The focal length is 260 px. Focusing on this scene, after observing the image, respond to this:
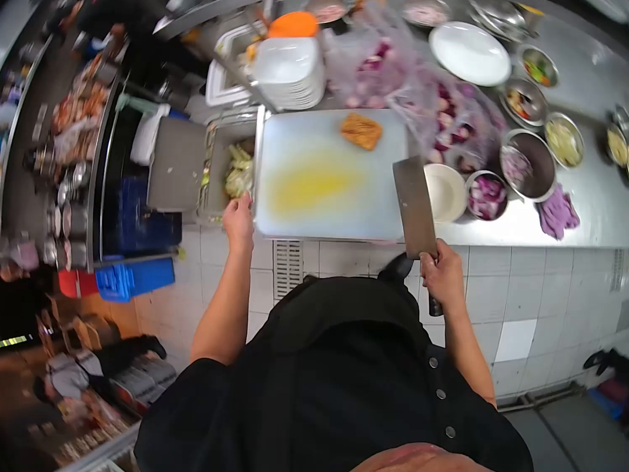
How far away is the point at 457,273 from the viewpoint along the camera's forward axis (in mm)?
401

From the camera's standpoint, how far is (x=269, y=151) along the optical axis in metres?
0.679

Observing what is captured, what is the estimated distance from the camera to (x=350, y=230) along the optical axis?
2.154 feet

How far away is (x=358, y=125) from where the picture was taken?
22.58 inches

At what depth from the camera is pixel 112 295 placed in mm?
1415

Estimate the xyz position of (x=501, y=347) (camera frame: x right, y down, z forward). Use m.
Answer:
(1.338, 0.809, 1.359)

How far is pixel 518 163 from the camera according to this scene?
53.4 centimetres

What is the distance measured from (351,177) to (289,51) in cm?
36.6

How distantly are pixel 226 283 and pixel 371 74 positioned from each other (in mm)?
605

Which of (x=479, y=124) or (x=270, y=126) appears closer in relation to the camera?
(x=479, y=124)

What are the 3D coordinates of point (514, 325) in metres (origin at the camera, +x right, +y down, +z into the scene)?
(1.404, 0.639, 1.323)

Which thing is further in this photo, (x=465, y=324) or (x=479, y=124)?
(x=479, y=124)

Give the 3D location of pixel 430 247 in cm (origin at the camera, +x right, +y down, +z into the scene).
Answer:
(21.6, 2.2, 44.6)

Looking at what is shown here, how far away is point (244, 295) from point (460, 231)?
1.800 ft

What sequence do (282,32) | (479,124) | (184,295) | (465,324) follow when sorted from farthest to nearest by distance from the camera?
(184,295) → (282,32) → (479,124) → (465,324)

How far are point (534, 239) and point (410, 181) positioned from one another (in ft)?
1.572

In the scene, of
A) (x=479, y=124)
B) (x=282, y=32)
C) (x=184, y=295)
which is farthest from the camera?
(x=184, y=295)

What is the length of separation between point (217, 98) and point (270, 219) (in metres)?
0.746

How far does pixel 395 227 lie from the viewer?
0.624m

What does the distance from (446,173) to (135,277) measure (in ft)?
6.085

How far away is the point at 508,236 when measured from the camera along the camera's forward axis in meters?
0.557

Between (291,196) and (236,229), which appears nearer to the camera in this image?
(236,229)

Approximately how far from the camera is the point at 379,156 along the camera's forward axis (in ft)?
2.009
